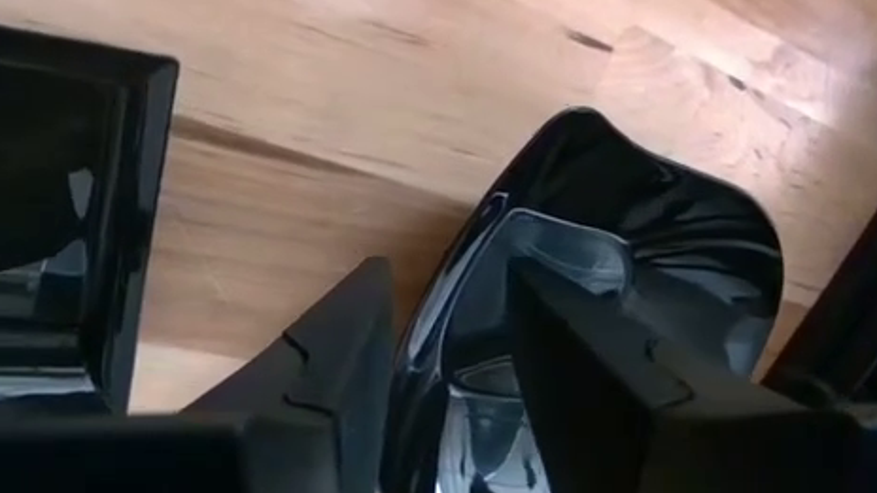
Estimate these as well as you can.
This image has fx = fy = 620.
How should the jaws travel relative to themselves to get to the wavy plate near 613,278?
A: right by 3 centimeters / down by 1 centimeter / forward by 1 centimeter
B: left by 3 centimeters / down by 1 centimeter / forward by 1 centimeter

A: right by 3 centimeters / down by 1 centimeter / forward by 1 centimeter

